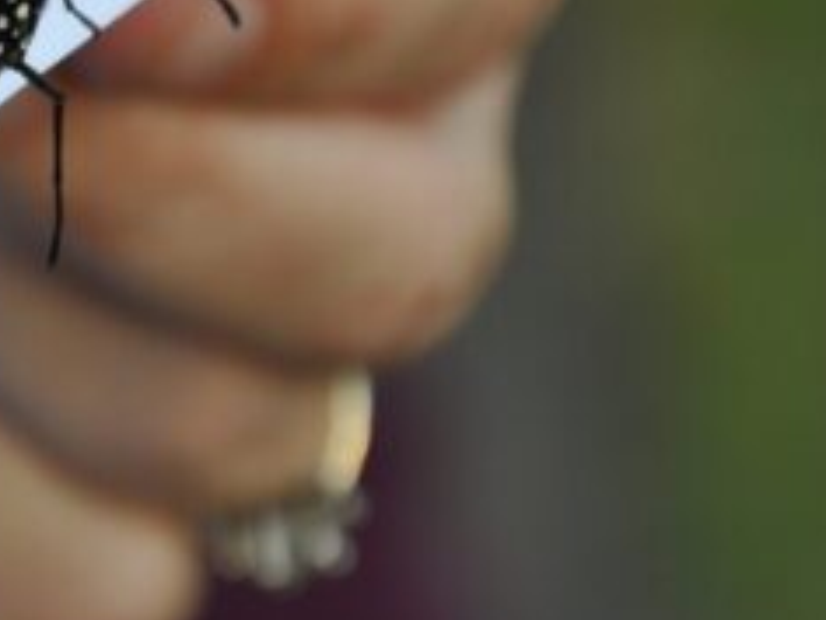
In this picture, how far from the camera is the gold ring (inches)? Format: JSON

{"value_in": 13.7}

So how long's the gold ring (inches)? Format: JSON

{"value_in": 0.8}

